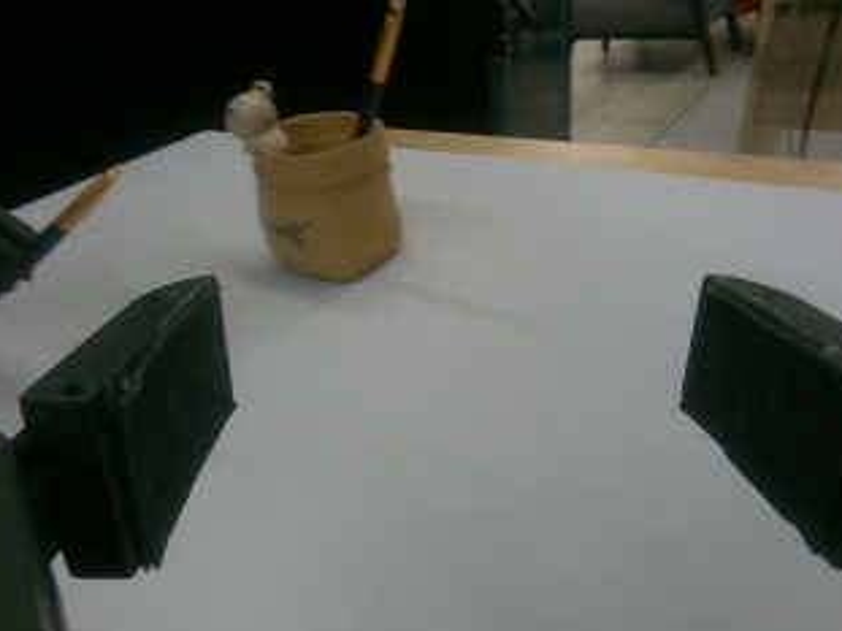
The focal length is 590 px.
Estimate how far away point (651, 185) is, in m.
0.39
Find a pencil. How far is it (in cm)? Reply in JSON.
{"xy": [393, 31], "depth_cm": 27.4}
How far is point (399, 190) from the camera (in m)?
0.44
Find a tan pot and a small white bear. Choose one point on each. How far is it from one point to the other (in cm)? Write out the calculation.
Tan pot: pixel (331, 223), depth: about 31.8 cm
Small white bear: pixel (250, 112), depth: about 30.8 cm
Gap across the image: about 7.0 cm
Depth gap = 31.8 - 30.8 = 1.0 cm
Total distance = sqrt(gap across the image^2 + depth gap^2) = sqrt(7.0^2 + 1.0^2) = 7.1 cm
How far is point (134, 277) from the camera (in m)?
0.38
